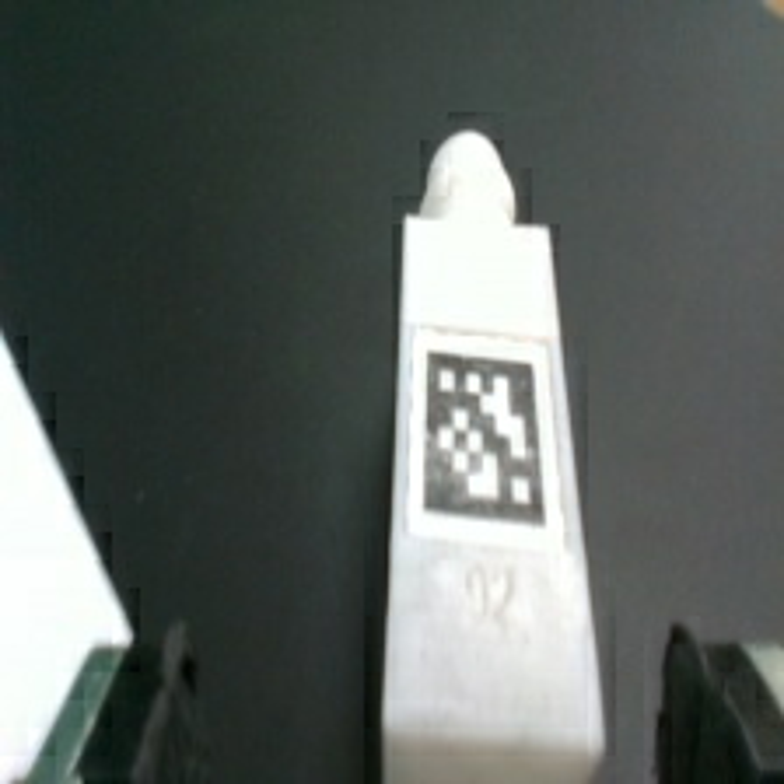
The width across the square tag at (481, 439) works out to 1.0 inches.
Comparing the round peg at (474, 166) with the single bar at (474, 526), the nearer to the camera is the single bar.
